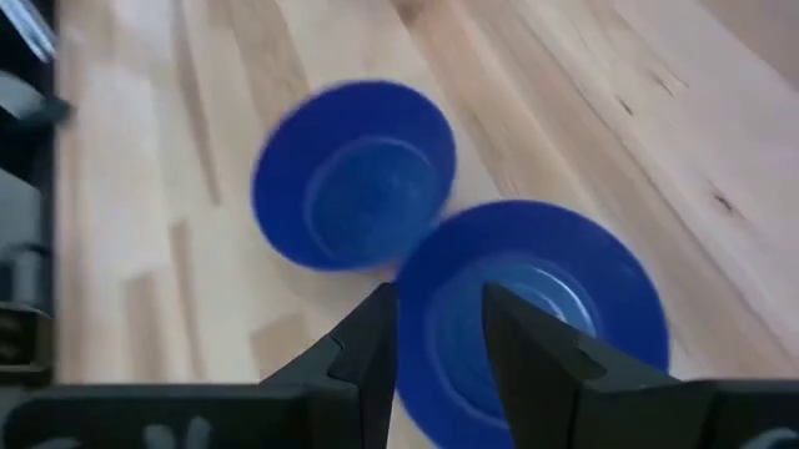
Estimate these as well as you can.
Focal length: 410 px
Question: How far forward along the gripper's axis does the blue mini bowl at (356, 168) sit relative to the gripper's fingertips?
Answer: About 17.3 cm.

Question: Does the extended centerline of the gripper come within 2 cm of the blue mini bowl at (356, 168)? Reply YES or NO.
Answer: NO.

